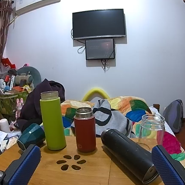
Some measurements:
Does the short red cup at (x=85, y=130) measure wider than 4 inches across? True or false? false
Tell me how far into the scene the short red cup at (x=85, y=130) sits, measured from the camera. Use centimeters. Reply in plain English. Measured from the camera, the short red cup at (x=85, y=130) is 36.5 centimeters away.
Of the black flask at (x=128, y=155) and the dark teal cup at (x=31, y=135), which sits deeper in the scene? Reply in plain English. Of the black flask at (x=128, y=155) and the dark teal cup at (x=31, y=135), the one farther from the camera is the dark teal cup.
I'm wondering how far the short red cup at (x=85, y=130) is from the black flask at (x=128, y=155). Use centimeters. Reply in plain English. As the crow flies, the black flask at (x=128, y=155) to the short red cup at (x=85, y=130) is 14.2 centimeters.
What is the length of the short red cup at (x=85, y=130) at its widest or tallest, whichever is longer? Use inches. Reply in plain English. Along its longest axis, the short red cup at (x=85, y=130) measures 5.4 inches.
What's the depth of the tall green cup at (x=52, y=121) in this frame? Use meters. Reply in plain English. From the lens, the tall green cup at (x=52, y=121) is about 0.374 meters away.
